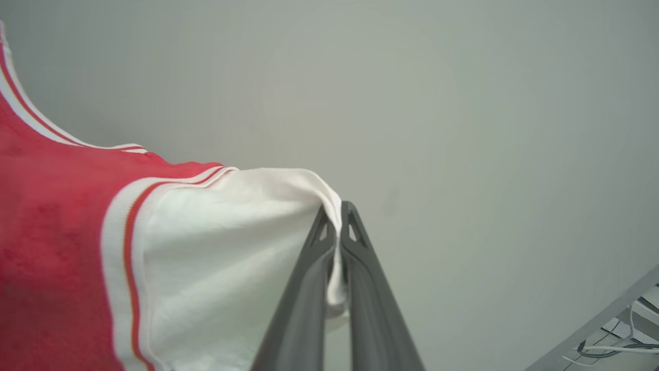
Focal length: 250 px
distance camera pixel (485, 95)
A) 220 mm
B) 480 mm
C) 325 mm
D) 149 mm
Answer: C
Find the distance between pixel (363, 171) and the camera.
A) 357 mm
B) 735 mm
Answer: A
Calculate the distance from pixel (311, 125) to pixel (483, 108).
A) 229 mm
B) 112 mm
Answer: A
